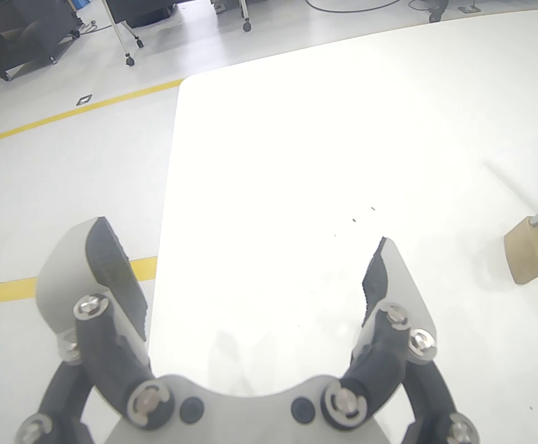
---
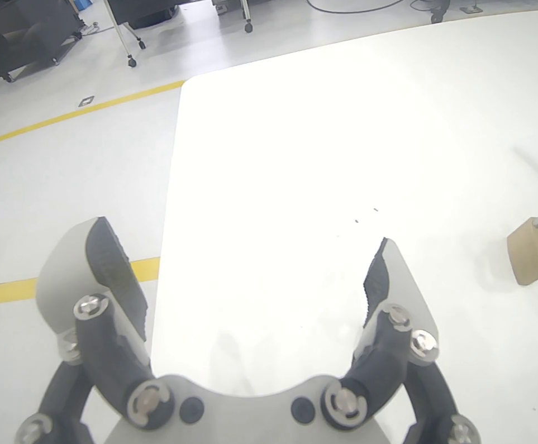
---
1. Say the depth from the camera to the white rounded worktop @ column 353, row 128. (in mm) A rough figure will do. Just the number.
344
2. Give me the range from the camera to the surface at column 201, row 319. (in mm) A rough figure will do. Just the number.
238
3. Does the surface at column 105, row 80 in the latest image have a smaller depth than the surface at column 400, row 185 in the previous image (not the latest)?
Nope
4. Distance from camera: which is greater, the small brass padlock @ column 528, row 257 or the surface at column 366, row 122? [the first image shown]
surface at column 366, row 122
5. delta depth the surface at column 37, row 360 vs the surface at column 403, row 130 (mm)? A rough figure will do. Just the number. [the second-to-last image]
667
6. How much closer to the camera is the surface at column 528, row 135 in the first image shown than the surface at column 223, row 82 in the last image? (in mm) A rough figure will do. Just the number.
170
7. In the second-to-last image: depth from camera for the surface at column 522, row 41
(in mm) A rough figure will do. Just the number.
390
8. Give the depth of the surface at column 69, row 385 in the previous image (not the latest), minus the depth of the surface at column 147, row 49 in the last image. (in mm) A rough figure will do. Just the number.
-2543
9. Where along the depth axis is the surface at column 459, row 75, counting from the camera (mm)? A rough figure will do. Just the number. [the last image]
369
